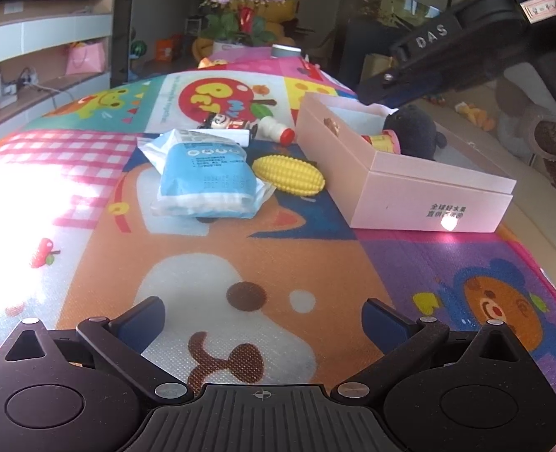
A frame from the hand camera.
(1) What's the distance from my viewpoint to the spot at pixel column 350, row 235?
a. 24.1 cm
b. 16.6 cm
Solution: a
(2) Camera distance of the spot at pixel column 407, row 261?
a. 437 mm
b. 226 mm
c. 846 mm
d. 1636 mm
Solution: b
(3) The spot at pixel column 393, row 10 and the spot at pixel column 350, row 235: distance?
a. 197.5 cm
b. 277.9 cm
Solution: b
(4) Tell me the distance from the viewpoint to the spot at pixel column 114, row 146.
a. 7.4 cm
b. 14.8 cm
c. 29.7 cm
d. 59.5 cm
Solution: c
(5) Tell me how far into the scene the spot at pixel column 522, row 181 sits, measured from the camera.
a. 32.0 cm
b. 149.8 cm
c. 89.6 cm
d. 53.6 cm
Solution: c
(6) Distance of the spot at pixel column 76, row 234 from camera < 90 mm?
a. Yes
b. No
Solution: b
